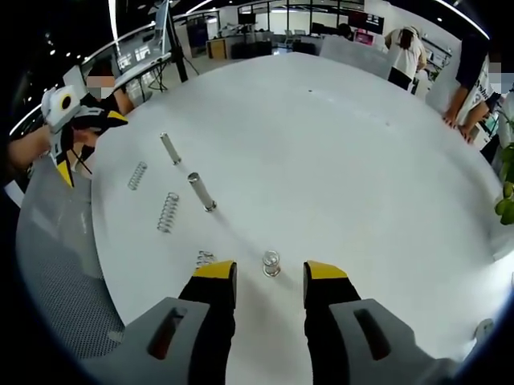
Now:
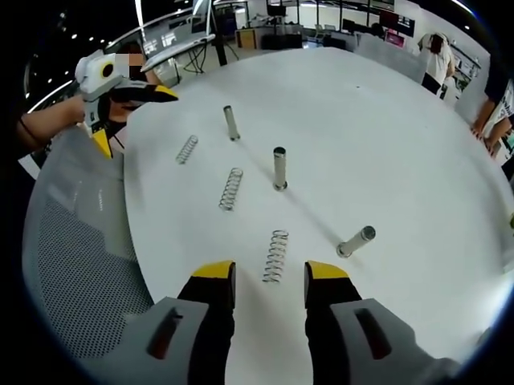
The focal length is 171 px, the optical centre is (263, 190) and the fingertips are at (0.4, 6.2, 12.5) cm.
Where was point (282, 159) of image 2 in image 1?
[198, 183]
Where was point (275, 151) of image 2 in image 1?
[189, 178]
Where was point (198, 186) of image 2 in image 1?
[144, 211]
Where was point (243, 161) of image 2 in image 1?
[181, 184]
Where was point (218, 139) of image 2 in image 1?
[164, 163]
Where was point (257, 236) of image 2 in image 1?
[187, 256]
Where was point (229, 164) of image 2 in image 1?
[169, 188]
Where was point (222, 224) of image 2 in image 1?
[161, 246]
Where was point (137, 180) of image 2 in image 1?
[101, 204]
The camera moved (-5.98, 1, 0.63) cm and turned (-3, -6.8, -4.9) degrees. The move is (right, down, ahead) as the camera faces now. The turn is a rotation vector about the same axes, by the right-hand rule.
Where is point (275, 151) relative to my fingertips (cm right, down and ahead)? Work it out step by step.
Match in image 1: (189, 178)
Lens distortion: too large to triangulate
Depth by eye ≈ 15.0 cm
Right of the camera = (x - centre x) * depth / focal length = (275 - 263) * 15.0 / 171 = 1.1 cm
Down from the camera = (y - centre y) * depth / focal length = (151 - 190) * 15.0 / 171 = -3.4 cm
Offset = (right, down, depth) - fingertips = (1.1, -3.4, 15.0) - (0.4, 6.2, 12.5) = (0.7, -9.6, 2.5) cm
Would closing now pinch that exact spot? no
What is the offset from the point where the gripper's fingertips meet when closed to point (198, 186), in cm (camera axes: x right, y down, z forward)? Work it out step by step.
Match in image 1: (144, 211)
Lens distortion: too large to triangulate
Depth by eye ≈ 20.8 cm
Right of the camera ≈ -8.4 cm
Down from the camera ≈ -0.5 cm
Offset = (right, down, depth) - fingertips = (-8.4, -0.5, 20.8) - (0.4, 6.2, 12.5) = (-8.8, -6.7, 8.3) cm
Would closing now pinch that exact spot? no
